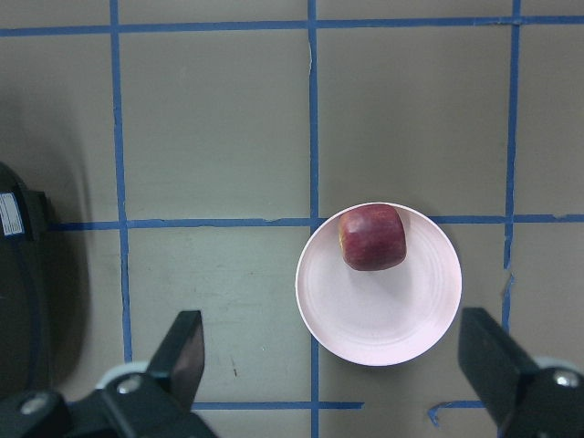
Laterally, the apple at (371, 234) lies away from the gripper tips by 5.8 cm right.
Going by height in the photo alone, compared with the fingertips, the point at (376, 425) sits lower.
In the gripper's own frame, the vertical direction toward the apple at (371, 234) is down.
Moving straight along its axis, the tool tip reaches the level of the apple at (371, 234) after 29.2 cm.
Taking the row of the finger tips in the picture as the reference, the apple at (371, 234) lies above it.
